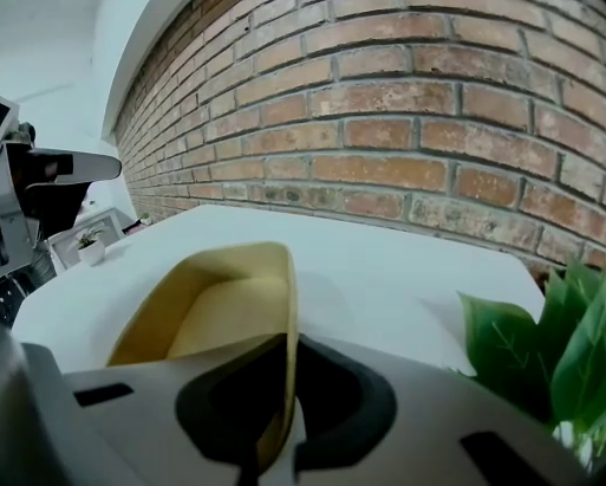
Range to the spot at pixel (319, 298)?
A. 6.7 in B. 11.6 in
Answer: A. 6.7 in
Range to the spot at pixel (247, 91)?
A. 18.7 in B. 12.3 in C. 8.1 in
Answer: B. 12.3 in
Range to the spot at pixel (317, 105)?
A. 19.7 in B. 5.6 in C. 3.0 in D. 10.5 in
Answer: D. 10.5 in
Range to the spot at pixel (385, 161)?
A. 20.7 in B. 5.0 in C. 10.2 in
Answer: C. 10.2 in
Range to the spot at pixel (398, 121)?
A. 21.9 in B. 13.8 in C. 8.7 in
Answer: C. 8.7 in
